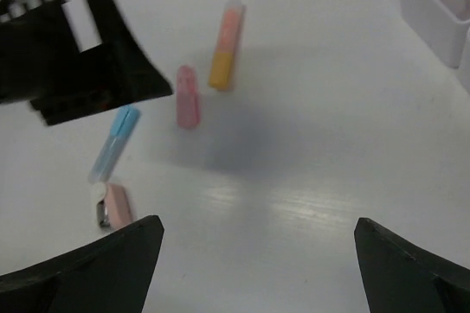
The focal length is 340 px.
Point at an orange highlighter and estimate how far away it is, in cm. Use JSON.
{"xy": [232, 20], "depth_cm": 42.0}
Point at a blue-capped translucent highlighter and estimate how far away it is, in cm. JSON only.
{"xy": [122, 127], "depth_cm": 44.9}
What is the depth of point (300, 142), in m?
0.368
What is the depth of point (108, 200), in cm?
42.2
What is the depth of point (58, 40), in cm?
25.0
